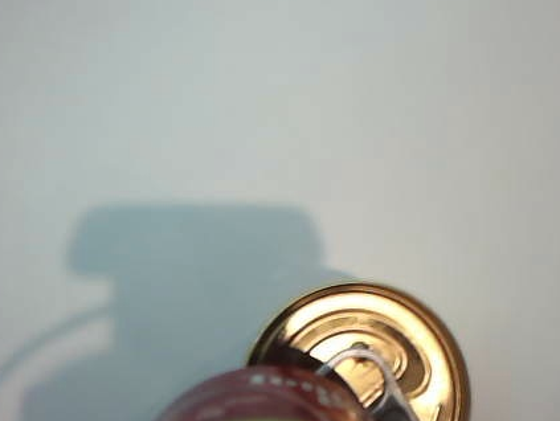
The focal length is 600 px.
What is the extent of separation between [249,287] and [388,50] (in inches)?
4.13

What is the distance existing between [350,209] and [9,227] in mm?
119

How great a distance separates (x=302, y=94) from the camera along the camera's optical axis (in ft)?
0.75

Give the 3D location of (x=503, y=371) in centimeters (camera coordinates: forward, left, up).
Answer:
(20.5, -7.9, -5.7)

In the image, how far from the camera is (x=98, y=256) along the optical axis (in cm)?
21.6

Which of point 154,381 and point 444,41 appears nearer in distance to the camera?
point 154,381

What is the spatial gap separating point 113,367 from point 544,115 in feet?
0.60

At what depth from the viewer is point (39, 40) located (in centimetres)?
23.3

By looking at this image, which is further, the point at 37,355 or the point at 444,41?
the point at 444,41

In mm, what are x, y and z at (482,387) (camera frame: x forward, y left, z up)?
(204, -71, -62)

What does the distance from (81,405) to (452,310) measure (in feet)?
0.43

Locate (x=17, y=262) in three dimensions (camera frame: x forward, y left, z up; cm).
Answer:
(21.6, 9.0, -1.8)

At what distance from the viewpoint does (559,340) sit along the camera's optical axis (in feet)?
0.68

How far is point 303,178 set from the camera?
22.1cm

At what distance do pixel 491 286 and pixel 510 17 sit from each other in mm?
107

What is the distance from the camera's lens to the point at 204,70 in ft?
0.76

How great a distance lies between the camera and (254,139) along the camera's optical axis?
224 millimetres

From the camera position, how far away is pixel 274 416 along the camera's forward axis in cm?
8.4

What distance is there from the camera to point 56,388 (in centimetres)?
20.6

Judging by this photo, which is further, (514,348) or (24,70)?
(24,70)

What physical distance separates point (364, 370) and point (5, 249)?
140mm
